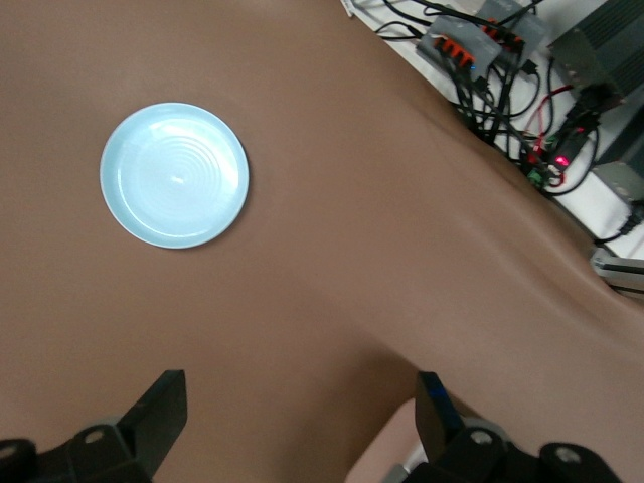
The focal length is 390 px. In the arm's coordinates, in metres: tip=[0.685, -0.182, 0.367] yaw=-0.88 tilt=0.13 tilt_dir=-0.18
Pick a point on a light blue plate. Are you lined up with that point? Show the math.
Light blue plate: pixel (173, 163)
Where the gripper would land: (292, 290)
Error right in the picture ≈ -0.152 m
Error up in the picture ≈ 0.171 m
Picture right, in the arm's axes = (cos(yaw), sin(yaw)) = (cos(-0.88), sin(-0.88)) = (0.637, -0.771)
Picture up, in the arm's axes = (-sin(yaw), cos(yaw)) = (0.771, 0.637)
Move = error right × picture right + error up × picture up = -0.152 × (0.637, -0.771) + 0.171 × (0.771, 0.637) = (0.035, 0.226) m
New position = tip + move = (0.685, -0.182) + (0.035, 0.226) = (0.720, 0.044) m
Length of the move = √(0.035² + 0.226²) = 0.229 m
Lined up (within 0.02 m)? 0.229 ≥ 0.02, so no
